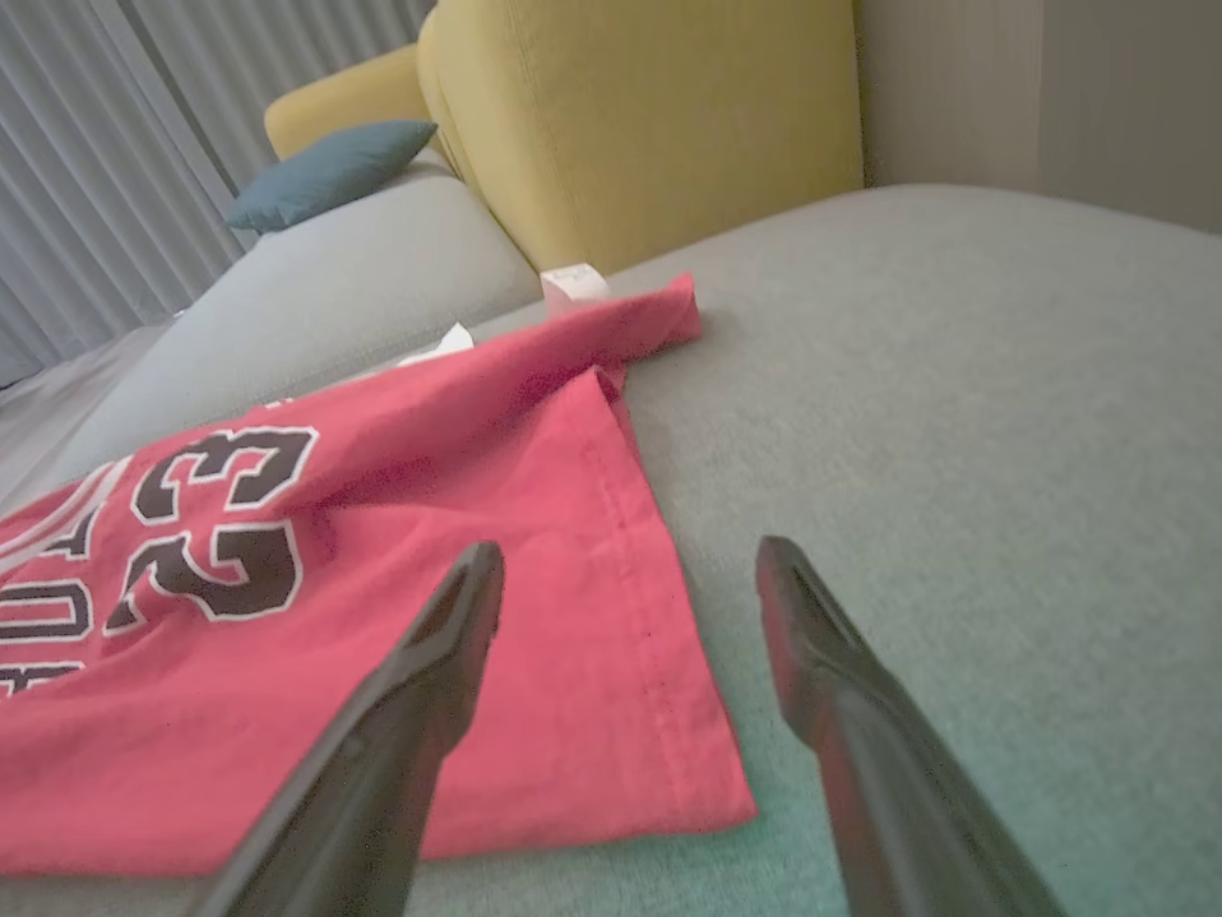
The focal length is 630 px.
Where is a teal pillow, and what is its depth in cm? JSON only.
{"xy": [356, 157], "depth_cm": 151.4}
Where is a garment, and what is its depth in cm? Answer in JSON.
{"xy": [66, 718], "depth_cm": 18.8}
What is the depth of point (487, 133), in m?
0.738
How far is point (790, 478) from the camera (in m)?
0.212
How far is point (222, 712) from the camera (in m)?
0.181
